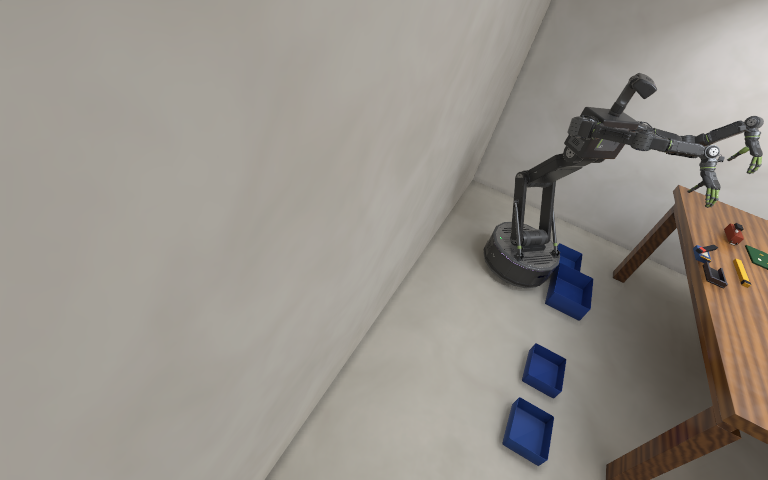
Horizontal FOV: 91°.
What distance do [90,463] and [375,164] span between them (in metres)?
0.81

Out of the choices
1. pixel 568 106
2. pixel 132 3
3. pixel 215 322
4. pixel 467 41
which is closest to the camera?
pixel 132 3

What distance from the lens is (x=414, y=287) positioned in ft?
8.52

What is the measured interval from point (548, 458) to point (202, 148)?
7.195 feet

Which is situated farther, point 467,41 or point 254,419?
point 467,41

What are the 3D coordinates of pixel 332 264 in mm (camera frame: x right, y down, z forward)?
(-148, 70, 1086)

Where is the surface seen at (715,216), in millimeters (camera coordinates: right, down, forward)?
(2131, -151, 2438)

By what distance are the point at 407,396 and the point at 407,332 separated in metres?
0.40

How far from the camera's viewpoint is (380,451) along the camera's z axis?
1.79 meters

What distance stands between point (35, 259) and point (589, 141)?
236.4cm

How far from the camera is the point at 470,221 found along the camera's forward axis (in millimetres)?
3301

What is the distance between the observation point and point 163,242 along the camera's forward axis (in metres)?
0.46

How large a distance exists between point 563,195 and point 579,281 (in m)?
0.95

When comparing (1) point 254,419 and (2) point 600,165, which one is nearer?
(1) point 254,419

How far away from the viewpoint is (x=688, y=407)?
234.9cm

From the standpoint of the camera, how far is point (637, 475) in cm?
178.1

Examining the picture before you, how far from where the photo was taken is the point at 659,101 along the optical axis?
2811 millimetres

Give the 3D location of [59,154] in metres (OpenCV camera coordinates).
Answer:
(-0.268, -0.071, 0.314)

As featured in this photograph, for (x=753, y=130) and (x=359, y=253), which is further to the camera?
(x=753, y=130)

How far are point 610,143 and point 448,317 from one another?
4.596 ft

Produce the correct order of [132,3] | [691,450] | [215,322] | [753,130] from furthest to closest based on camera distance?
[753,130] → [691,450] → [215,322] → [132,3]

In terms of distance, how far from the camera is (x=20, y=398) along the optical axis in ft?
1.27

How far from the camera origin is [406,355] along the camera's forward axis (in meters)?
2.20
